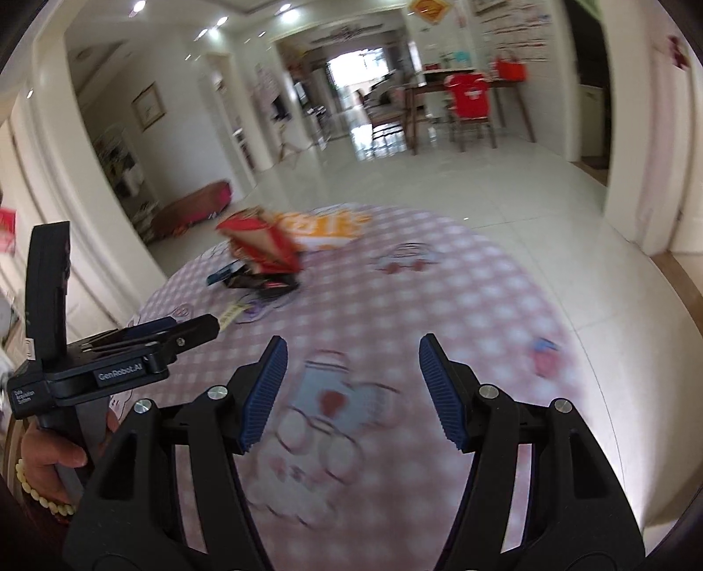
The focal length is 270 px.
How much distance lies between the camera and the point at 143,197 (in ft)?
9.23

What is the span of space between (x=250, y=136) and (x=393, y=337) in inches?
162.06

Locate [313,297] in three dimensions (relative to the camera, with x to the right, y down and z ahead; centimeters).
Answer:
(-3.7, 2.5, 25.4)

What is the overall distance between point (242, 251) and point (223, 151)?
3.00 metres

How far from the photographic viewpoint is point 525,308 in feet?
0.59

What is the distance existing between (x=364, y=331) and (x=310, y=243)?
0.405 ft

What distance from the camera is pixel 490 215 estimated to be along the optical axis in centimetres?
144.2

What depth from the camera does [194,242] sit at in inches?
95.97

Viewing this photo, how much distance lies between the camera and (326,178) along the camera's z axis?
265.3 cm

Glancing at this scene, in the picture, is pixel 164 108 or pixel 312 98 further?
pixel 312 98

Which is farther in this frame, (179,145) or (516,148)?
(179,145)

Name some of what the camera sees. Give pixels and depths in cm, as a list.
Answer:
- box [263,246]: 25.4 cm
- cloth [439,281]: 22.7 cm

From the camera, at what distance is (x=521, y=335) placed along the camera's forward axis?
0.16 metres

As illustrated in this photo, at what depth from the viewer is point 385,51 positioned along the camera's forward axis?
379.7 centimetres

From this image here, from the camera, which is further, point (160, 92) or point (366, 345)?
point (160, 92)

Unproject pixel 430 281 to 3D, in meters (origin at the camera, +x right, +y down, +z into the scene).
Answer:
(0.068, 0.009, 0.230)

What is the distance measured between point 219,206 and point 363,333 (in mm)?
3056

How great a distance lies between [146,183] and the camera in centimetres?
270.6
